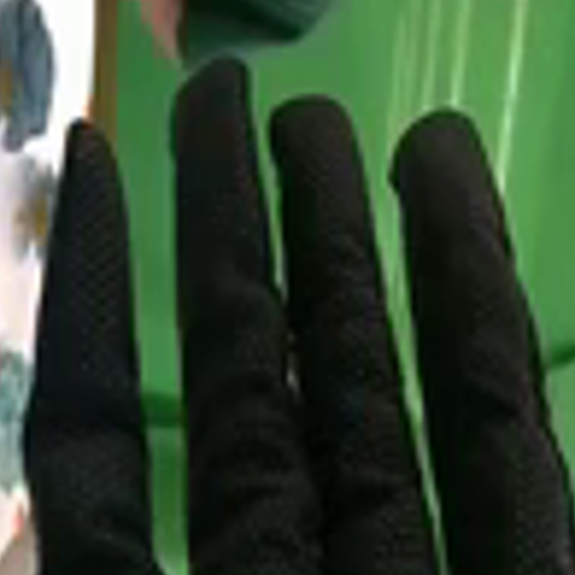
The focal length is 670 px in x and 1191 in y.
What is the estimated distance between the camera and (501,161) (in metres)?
1.366

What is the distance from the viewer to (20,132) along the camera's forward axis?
1.118 feet

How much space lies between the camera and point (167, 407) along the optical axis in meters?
1.465

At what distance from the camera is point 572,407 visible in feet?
4.279

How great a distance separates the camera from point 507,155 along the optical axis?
4.476 ft

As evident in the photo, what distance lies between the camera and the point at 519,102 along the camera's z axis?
1.357 meters

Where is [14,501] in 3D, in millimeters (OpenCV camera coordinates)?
(-163, 73, 407)

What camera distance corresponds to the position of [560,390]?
1.307m

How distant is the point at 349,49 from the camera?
134.9cm

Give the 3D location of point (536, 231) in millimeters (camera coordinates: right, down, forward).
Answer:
(528, -66, 1367)

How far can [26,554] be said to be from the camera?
42.9 centimetres
